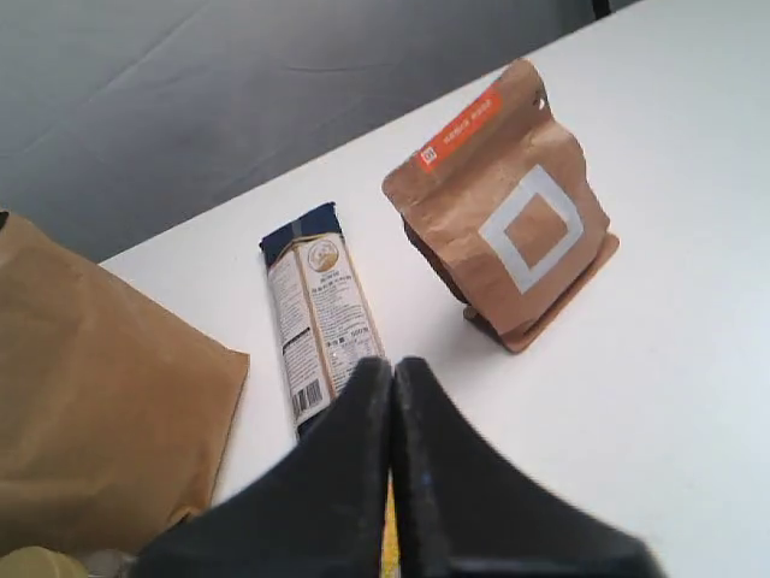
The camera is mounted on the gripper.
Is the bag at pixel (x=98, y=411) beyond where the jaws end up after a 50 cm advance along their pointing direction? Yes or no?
No

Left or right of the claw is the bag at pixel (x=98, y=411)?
left

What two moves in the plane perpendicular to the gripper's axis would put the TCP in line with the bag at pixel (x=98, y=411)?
Left 18.0 cm, down 14.6 cm

